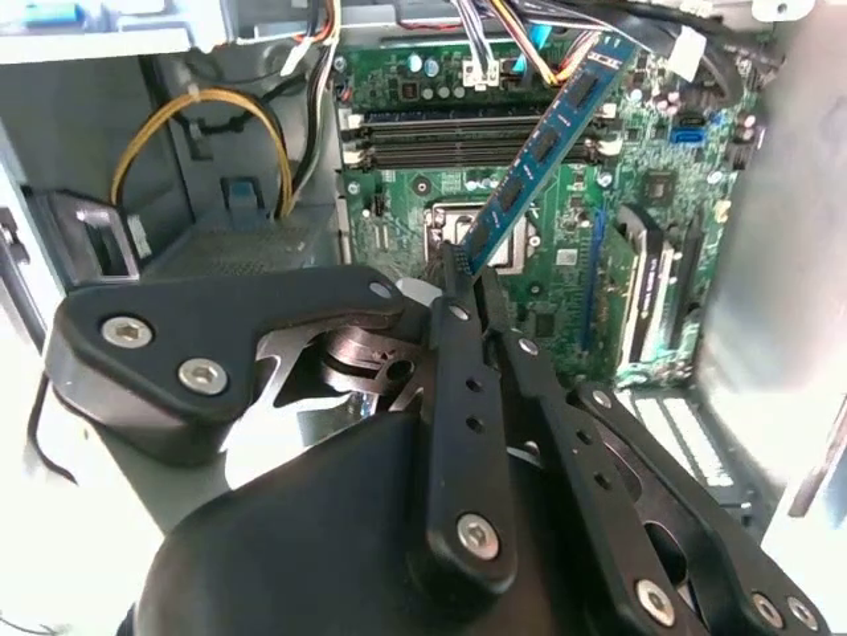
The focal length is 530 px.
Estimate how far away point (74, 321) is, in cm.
7.2
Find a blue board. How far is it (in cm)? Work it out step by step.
Pixel: (560, 126)
Opposite edges: (468, 259), (621, 38)
Apparent size = √((621 − 468)² + (259 − 38)²) = 269 px
Real size ≈ 7.4 cm
Depth = focal length × real size / apparent size = 530 × 7.4 / 269 = 14.6 cm
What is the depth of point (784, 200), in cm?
28.0
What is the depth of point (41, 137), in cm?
20.8
